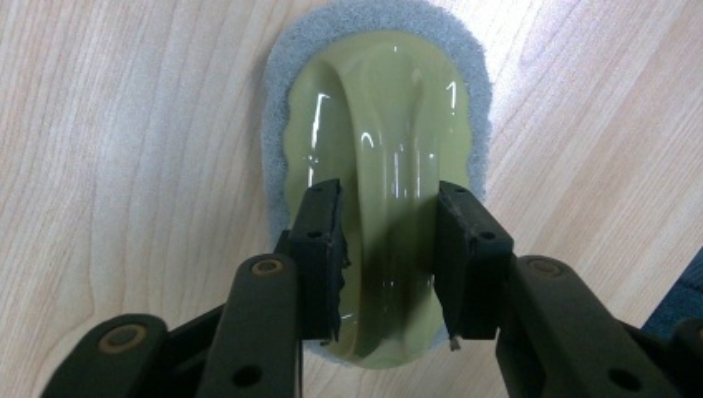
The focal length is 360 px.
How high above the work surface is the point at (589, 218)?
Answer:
0.000 metres
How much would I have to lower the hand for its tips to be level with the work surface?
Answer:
0.039 metres
